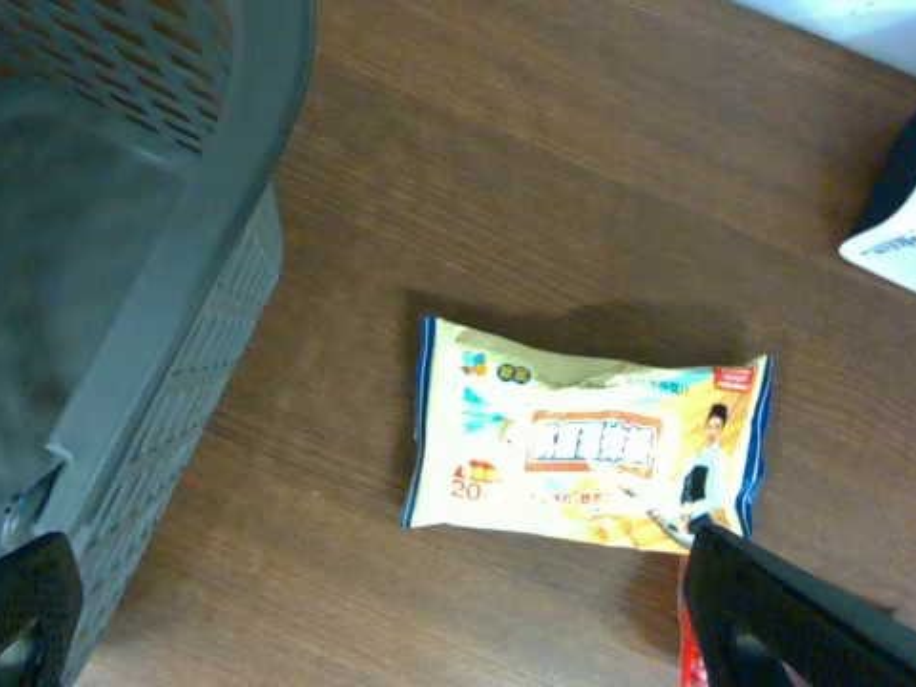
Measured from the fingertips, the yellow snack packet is thirty-two centimetres away.
